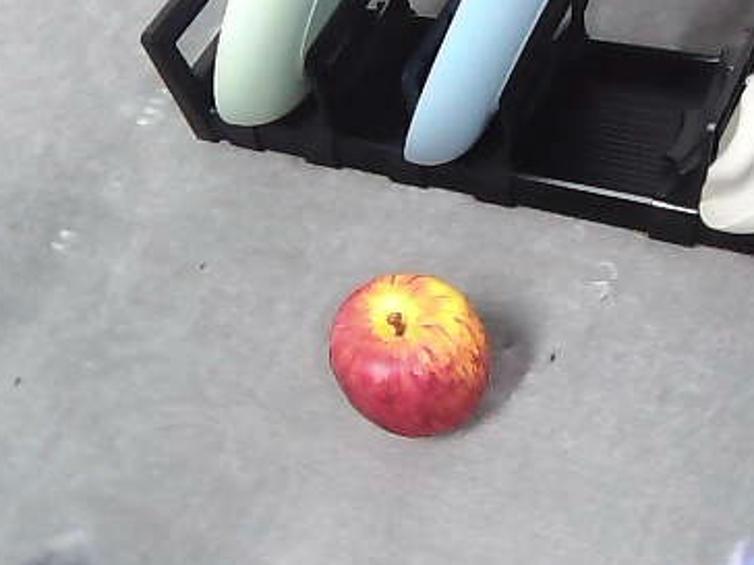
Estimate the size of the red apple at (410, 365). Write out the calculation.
Real size ≈ 7.3 cm
Opposite edges: (410, 276), (410, 435)
Size in pixels = 435 - 276 = 159 px
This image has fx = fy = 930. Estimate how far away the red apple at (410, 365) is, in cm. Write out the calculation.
Distance = focal length · real size / size in pixels = 930 · 7.3 / 159 = 42.7 cm
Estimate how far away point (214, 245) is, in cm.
54.7
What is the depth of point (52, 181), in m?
0.608
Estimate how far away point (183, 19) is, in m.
0.546
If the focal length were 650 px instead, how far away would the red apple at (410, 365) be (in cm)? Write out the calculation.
Distance = focal length · real size / size in pixels = 650 · 7.3 / 159 = 29.8 cm
